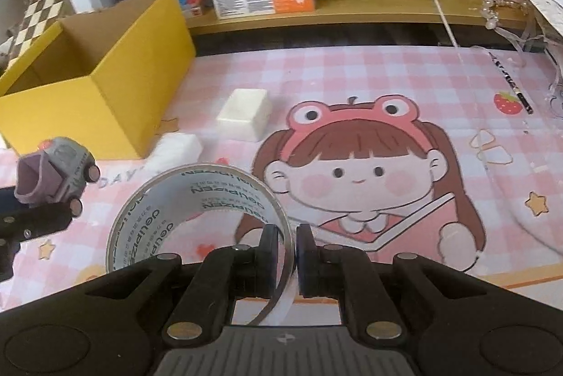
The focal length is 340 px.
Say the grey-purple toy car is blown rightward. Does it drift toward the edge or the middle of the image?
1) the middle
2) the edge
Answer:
1
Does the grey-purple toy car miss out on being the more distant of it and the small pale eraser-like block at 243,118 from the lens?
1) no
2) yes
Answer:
2
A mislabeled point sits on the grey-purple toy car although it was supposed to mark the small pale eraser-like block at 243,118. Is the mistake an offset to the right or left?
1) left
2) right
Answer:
1
